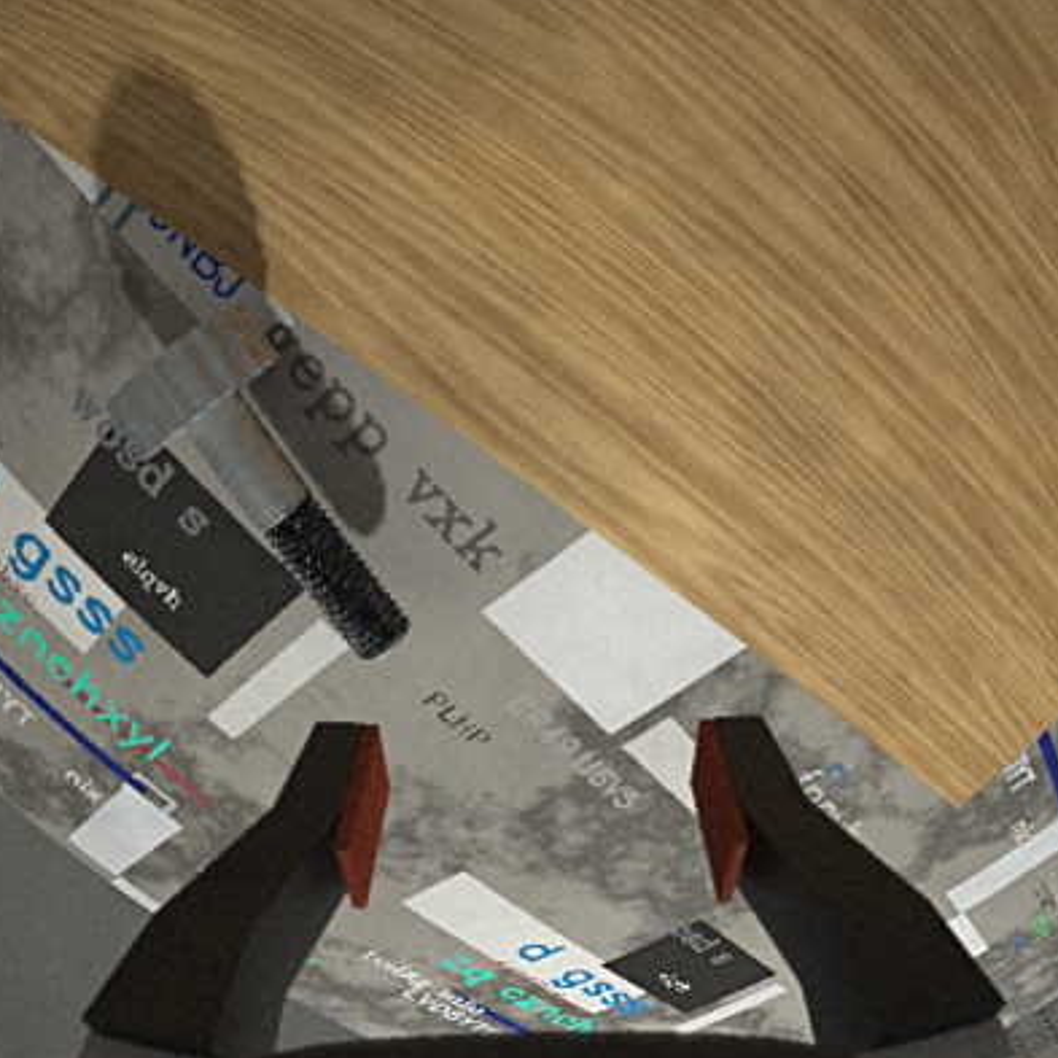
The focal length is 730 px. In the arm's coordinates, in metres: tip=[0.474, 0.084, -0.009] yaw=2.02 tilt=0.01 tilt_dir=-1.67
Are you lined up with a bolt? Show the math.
Bolt: at (254, 469)
Where the gripper would land: (538, 540)
Gap right in the image ≈ -0.059 m
Gap up in the image ≈ 0.031 m
Image right, in the arm's axes = (cos(yaw), sin(yaw)) = (cos(2.02), sin(2.02)) = (-0.434, 0.901)
Image up, in the arm's axes = (-sin(yaw), cos(yaw)) = (-0.901, -0.434)
Move = gap right × image right + gap up × image up = -0.059 × (-0.434, 0.901) + 0.031 × (-0.901, -0.434) = (-0.002, -0.067) m
Target = tip + move = (0.474, 0.084) + (-0.002, -0.067) = (0.472, 0.017) m
Length of the move = √((-0.002)² + (-0.067)²) = 0.067 m
Lined up (within 0.02 m)? 0.067 ≥ 0.02, so no
